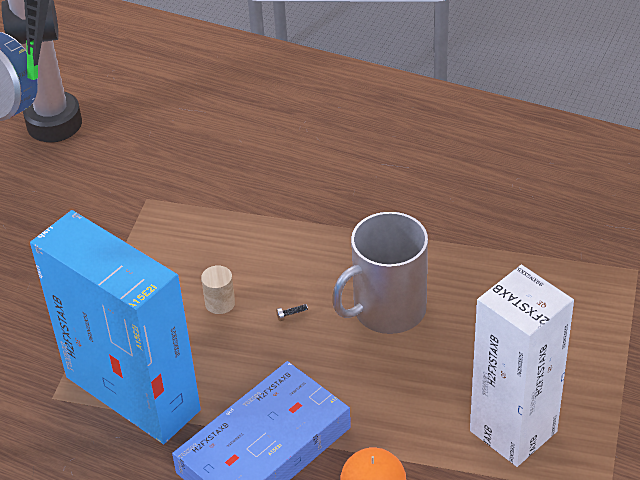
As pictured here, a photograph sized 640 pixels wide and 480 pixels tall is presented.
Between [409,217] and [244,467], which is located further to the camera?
[409,217]

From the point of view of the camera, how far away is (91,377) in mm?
1535

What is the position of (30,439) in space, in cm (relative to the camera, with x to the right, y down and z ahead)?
(-31.2, 21.5, 152.7)

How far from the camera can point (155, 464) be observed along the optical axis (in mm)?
1497

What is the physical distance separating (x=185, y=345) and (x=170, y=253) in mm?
274

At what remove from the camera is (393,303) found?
157.2 centimetres

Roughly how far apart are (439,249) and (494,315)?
1.161 feet

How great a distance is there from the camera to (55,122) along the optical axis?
1.84 m

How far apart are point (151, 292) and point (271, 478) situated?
0.23 m

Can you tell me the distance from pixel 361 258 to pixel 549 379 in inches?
10.00

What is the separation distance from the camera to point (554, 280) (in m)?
1.66

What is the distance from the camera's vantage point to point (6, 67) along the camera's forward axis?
4.494 feet

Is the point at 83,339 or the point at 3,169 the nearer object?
the point at 83,339

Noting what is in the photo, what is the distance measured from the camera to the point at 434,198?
176.1cm

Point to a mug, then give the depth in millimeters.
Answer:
(387, 286), 1552 millimeters

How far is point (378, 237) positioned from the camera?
1.61m

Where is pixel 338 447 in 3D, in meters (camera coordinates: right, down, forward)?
(0.020, 0.220, 1.501)
